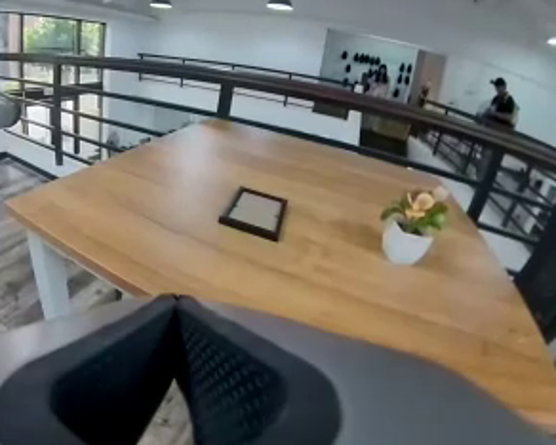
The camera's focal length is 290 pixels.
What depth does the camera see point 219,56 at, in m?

about 5.48 metres

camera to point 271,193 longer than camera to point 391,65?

no

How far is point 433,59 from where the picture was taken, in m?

about 5.30 metres

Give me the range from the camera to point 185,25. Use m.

about 5.11 metres

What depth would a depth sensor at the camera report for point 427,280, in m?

about 0.56 metres

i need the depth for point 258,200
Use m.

about 0.63 metres

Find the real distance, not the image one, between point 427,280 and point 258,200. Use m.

about 0.37 metres

